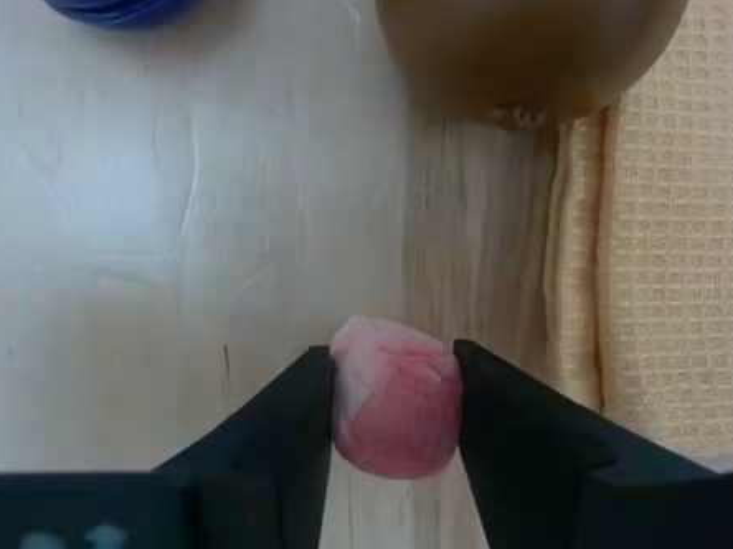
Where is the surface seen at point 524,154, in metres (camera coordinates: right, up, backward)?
(0.034, 0.026, -0.119)

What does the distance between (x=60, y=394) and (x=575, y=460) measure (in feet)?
0.328

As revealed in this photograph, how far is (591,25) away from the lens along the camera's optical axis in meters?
0.074

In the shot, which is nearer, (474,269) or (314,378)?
(314,378)

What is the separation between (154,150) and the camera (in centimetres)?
10.8

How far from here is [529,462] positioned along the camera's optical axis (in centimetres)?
7.2

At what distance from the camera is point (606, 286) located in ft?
0.357

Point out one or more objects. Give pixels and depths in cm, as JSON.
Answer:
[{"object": "tan mat", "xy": [732, 220], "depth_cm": 10.8}]

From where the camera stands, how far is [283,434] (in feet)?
0.222

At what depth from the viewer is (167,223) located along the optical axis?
10.9 cm

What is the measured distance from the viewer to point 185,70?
0.352ft

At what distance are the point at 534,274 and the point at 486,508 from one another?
54mm

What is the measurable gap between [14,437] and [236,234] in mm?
64

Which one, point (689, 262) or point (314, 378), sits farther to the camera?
point (689, 262)

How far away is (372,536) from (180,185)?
0.089 metres

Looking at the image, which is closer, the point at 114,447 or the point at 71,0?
the point at 71,0

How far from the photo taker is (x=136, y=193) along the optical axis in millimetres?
108

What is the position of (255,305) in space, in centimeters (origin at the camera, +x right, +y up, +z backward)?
(-2.4, -0.7, -11.3)
